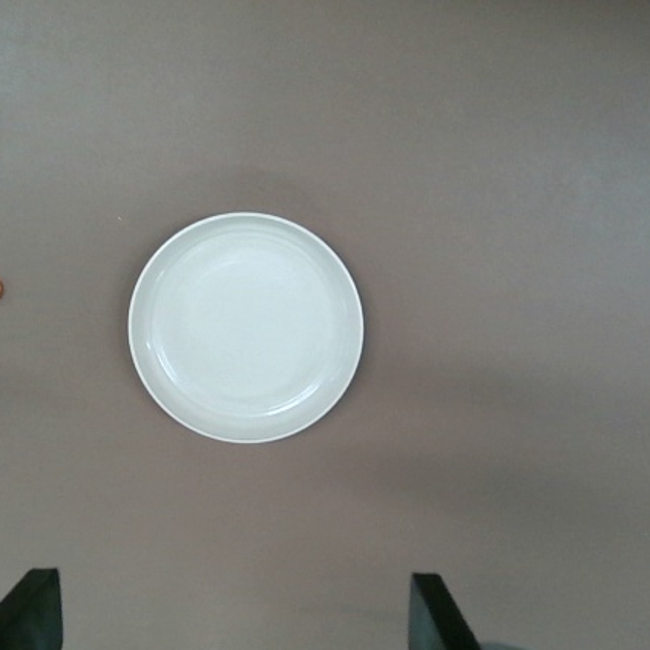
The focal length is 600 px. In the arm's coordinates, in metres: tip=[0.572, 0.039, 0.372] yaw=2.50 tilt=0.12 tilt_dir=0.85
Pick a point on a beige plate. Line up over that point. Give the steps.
Beige plate: at (246, 327)
Spot straight below the gripper: (267, 341)
Offset right in the picture ≈ -0.018 m
Offset up in the picture ≈ 0.013 m
Picture right, in the arm's axes = (cos(yaw), sin(yaw)) = (cos(2.50), sin(2.50)) = (-0.801, 0.598)
Picture up, in the arm's axes = (-sin(yaw), cos(yaw)) = (-0.598, -0.801)
Move = offset right × picture right + offset up × picture up = -0.018 × (-0.801, 0.598) + 0.013 × (-0.598, -0.801) = (0.007, -0.021) m
New position = tip + move = (0.572, 0.039) + (0.007, -0.021) = (0.579, 0.018) m
Length of the move = √(0.007² + (-0.021)²) = 0.022 m
Lined up already (within 0.02 m)? 0.022 ≥ 0.02, so no
